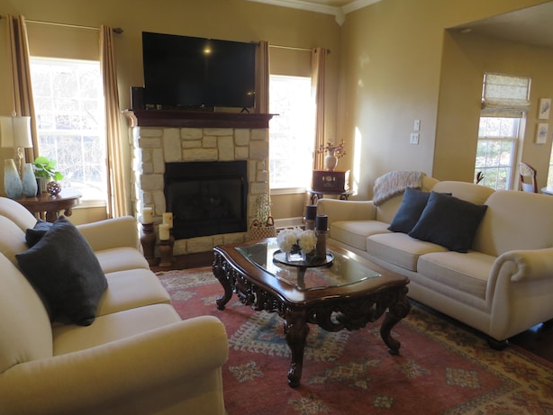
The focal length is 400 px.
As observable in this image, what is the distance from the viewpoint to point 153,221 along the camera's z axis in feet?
13.7

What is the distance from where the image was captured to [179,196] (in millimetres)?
4361

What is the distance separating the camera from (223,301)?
2.95m

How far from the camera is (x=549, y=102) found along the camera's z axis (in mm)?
5303

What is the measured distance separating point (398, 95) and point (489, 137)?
136 centimetres

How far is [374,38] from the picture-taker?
484cm

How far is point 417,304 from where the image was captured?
3124 mm

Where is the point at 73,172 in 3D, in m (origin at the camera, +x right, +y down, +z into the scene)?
(-2.23, -0.39, 4.31)

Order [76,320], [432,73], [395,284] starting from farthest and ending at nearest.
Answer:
[432,73]
[395,284]
[76,320]

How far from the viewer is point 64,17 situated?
154 inches

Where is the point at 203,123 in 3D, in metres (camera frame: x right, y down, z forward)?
(-0.78, -0.90, 4.25)

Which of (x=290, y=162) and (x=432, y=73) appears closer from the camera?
(x=432, y=73)

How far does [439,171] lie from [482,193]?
1.07 metres

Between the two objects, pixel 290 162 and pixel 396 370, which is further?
pixel 290 162

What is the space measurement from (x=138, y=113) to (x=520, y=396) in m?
3.73

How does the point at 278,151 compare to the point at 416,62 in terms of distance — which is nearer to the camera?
the point at 416,62

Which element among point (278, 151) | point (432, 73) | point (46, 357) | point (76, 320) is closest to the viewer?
point (46, 357)

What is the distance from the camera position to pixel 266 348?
2.41m

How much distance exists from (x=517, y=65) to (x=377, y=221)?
9.17 ft

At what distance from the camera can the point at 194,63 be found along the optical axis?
4.28 m

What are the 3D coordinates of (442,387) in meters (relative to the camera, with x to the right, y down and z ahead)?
(0.87, 0.94, 2.08)

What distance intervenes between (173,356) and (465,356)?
1.85 metres

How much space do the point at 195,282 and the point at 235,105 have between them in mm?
2131
